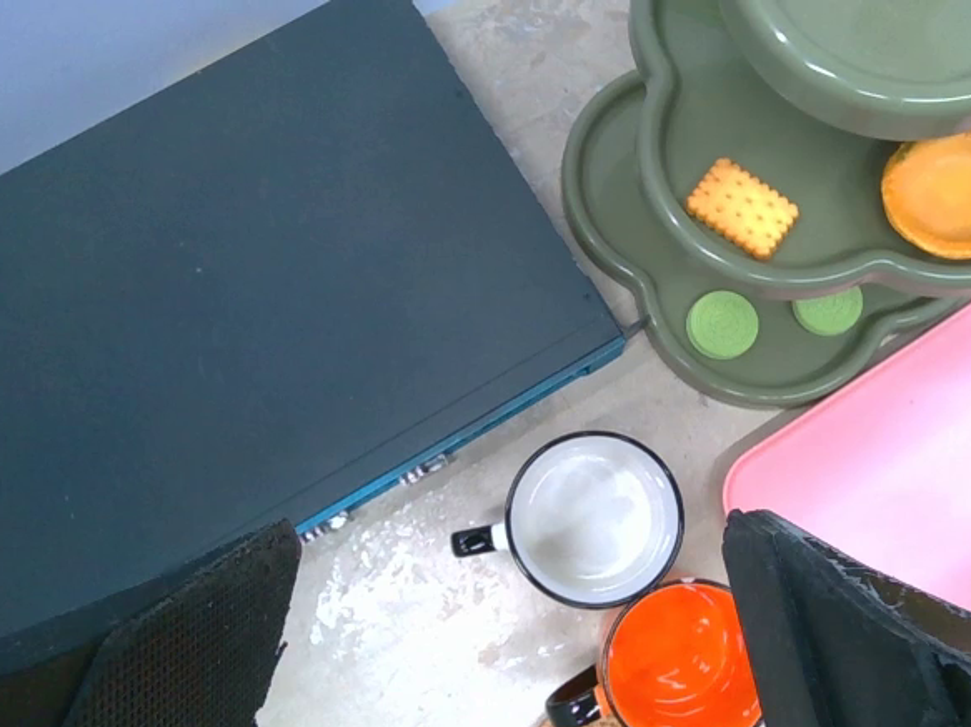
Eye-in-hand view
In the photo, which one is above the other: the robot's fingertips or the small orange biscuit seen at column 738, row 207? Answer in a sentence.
In the photo, the small orange biscuit seen at column 738, row 207 is above the robot's fingertips.
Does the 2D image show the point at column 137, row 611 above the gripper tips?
No.
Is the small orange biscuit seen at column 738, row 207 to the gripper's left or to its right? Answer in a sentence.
To grasp the small orange biscuit seen at column 738, row 207, the jaws have to slide right.
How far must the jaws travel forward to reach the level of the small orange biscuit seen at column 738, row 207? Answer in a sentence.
For the fingertips to be even with the small orange biscuit seen at column 738, row 207, the arm must advance 210 mm.
